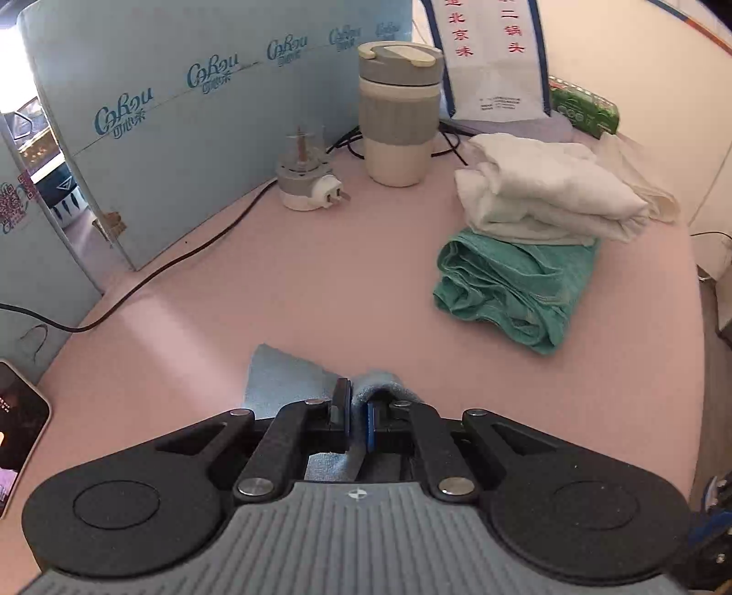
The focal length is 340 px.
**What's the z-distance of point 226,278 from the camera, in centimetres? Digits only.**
28.3

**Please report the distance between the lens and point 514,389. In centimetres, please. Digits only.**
21.7

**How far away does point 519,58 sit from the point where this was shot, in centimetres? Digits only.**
31.1

